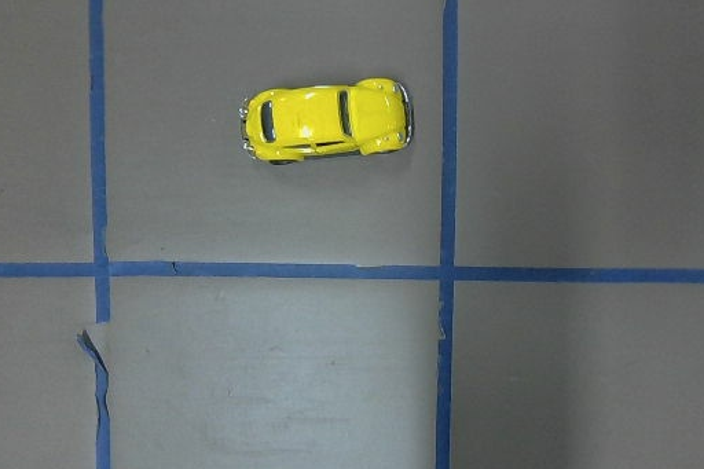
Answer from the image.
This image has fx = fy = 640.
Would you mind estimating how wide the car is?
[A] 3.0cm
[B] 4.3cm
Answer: B
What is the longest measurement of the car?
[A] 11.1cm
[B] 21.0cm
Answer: A
